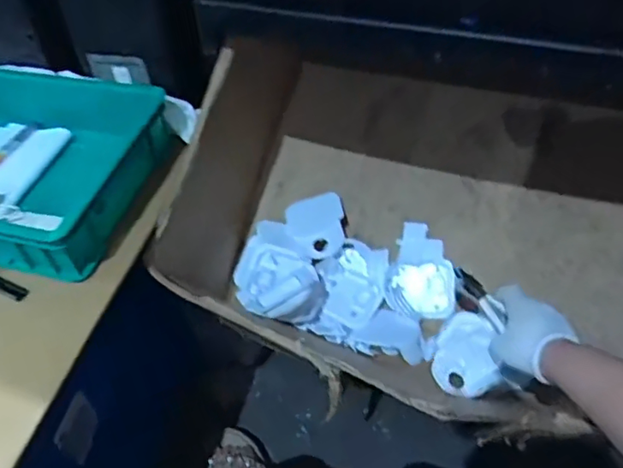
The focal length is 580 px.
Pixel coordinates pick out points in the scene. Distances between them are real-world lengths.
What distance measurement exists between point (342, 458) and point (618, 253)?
1.937 feet

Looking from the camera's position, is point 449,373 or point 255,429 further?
point 255,429

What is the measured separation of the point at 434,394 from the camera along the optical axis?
0.753 m

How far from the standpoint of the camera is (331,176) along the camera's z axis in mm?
927

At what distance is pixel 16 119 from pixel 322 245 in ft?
1.568

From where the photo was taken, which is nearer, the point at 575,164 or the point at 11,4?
the point at 11,4

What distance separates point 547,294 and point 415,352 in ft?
0.710

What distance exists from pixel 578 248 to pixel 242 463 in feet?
2.013

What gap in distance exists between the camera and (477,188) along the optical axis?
898 millimetres

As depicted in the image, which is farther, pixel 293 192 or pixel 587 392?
pixel 293 192

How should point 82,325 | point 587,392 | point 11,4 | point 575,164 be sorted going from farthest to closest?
point 575,164
point 11,4
point 82,325
point 587,392

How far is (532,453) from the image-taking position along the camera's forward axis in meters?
0.847

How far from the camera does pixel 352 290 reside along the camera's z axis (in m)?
0.877

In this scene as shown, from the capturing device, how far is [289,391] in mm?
1119

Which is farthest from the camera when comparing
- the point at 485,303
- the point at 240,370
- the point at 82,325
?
the point at 240,370

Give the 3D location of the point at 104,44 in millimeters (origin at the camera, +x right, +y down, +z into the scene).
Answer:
(-274, -250, 770)

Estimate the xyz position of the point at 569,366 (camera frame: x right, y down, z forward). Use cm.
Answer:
(24.6, 12.7, 55.8)

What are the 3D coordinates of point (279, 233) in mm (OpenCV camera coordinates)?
(-49, 0, 879)

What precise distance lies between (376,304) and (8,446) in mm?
525

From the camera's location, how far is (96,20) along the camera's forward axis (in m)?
0.752

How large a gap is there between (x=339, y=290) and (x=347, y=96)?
0.292 m

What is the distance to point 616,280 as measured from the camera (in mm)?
823

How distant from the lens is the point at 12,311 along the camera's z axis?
0.602m
